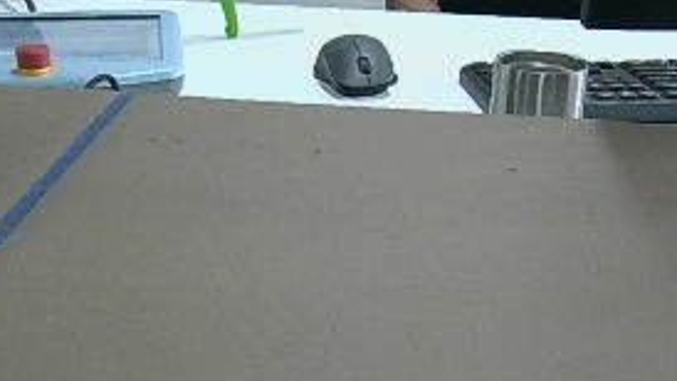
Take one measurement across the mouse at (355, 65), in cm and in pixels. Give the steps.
Physical size ≈ 7.2 cm
Edges: (315, 65), (391, 65)
Apparent size = 391 - 315 = 76 px
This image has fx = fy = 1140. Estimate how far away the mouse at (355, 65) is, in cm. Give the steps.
Distance from the camera = focal length * physical size / apparent size = 1140 * 7.2 / 76 = 108.0 cm
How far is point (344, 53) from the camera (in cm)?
104.9
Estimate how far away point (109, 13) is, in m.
1.137
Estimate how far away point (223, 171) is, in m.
0.571
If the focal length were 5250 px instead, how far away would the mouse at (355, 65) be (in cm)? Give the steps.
Distance from the camera = focal length * physical size / apparent size = 5250 * 7.2 / 76 = 497.4 cm
